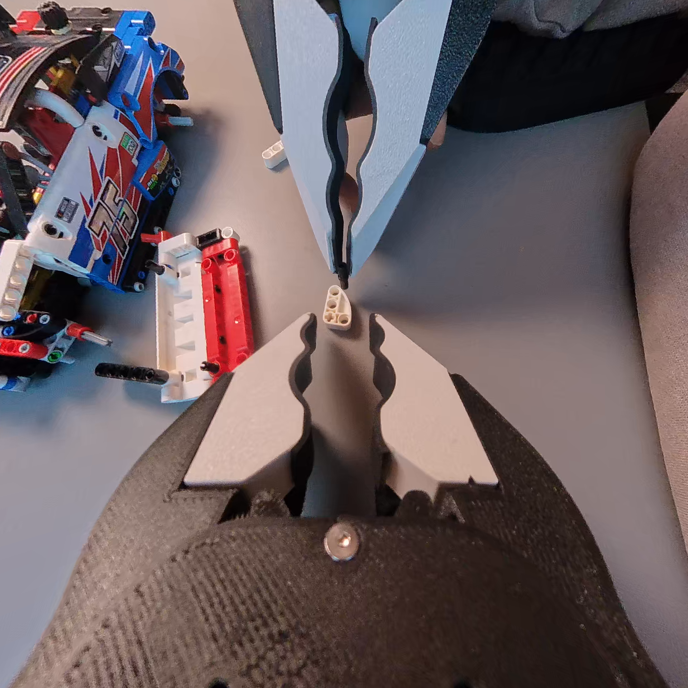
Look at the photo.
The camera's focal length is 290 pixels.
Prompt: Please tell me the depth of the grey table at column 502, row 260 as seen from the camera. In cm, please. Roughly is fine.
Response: I'd estimate 17 centimeters.

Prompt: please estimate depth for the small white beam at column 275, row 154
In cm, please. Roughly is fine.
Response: Close to 19 centimeters.

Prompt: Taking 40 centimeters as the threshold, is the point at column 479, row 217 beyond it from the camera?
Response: No.

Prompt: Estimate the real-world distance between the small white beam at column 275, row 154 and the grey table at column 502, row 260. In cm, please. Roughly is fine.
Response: It comes to 16 centimeters.

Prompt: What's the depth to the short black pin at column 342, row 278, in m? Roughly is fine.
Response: It's about 0.15 meters away.

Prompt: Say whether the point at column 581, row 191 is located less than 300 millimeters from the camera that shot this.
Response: Yes.

